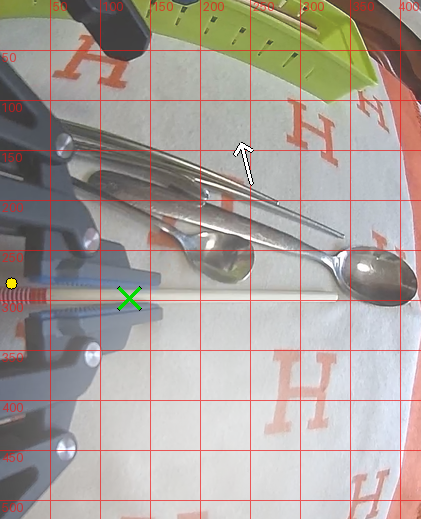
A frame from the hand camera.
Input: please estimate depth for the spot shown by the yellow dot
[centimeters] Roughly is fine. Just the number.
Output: 11
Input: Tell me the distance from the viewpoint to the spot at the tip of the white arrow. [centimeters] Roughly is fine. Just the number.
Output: 17
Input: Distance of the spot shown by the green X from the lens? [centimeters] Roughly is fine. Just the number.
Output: 12
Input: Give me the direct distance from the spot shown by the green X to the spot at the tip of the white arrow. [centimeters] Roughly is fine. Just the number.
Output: 11
